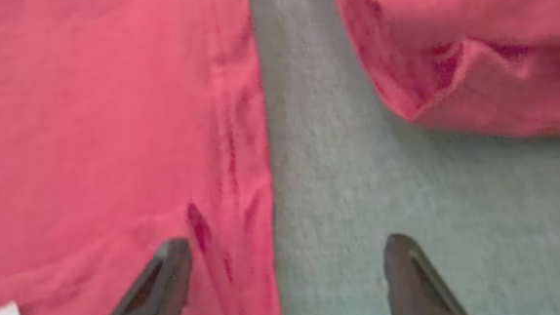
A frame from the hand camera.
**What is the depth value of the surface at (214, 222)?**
The z-distance from the camera to the surface at (214, 222) is 13.9cm.

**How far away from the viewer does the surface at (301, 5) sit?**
The surface at (301, 5) has a depth from the camera of 21.1cm.

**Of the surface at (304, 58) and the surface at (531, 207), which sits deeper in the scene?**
Of the surface at (304, 58) and the surface at (531, 207), the more remote from the camera is the surface at (304, 58).

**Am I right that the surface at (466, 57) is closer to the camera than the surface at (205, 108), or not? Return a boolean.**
True

